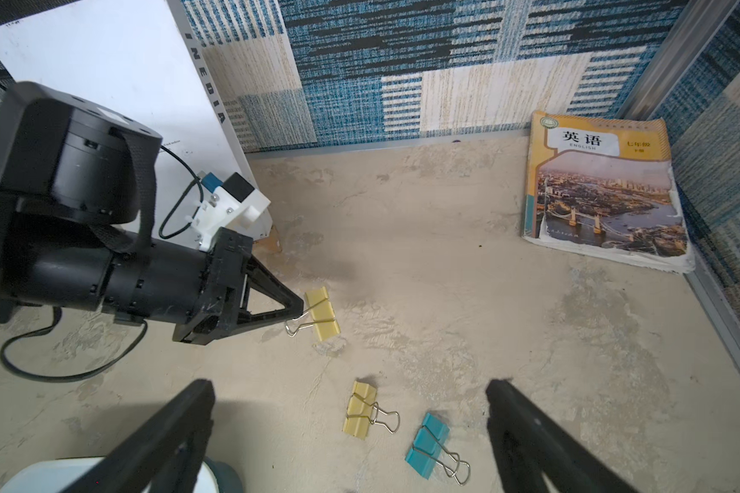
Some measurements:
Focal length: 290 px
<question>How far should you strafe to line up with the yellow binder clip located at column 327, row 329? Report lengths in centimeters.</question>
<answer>Left by 2.8 centimeters</answer>
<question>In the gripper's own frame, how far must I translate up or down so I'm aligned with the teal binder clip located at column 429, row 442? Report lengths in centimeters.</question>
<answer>Down by 23.2 centimeters</answer>
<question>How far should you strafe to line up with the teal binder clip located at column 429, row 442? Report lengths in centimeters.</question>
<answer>Right by 8.3 centimeters</answer>
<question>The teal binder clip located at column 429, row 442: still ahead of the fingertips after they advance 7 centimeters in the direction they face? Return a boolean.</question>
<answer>True</answer>
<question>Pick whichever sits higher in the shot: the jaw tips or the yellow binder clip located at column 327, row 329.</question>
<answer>The yellow binder clip located at column 327, row 329</answer>
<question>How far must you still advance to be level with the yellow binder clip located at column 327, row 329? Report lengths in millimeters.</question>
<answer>About 187 millimeters</answer>
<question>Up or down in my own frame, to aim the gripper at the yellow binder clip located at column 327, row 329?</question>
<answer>Down</answer>
